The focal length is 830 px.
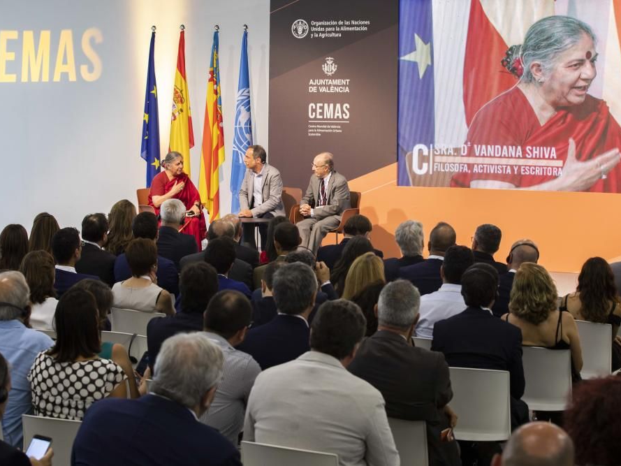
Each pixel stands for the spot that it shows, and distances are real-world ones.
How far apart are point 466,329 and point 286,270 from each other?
84 centimetres

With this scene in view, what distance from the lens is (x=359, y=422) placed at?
257cm

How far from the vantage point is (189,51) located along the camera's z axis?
10029mm

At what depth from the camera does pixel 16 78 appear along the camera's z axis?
10584 millimetres

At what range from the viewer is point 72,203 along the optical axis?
1057 cm

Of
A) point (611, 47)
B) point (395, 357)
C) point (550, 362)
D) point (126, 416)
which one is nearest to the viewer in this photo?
point (126, 416)

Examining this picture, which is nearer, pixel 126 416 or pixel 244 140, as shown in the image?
pixel 126 416

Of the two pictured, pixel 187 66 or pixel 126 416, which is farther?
pixel 187 66

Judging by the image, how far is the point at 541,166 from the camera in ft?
28.7

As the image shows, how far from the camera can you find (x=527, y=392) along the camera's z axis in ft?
13.4

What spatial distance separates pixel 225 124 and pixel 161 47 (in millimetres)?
1266

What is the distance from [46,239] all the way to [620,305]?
3.64 meters

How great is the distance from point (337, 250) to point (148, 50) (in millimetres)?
5104

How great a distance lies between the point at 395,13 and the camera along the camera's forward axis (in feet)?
29.9

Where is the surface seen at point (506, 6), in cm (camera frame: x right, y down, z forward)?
(206, -237, 872)

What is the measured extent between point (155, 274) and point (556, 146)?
515 centimetres

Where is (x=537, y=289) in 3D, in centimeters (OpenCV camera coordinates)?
(108, 27, 397)

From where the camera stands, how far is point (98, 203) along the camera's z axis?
10479mm

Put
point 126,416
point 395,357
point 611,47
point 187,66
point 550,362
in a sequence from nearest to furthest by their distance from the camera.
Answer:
point 126,416, point 395,357, point 550,362, point 611,47, point 187,66

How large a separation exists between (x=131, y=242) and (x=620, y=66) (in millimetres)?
5867

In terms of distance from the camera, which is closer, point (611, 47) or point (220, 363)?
point (220, 363)

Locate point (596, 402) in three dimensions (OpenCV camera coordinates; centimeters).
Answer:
(58, 35, 170)

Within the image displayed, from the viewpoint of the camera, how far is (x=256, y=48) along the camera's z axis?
31.8 feet
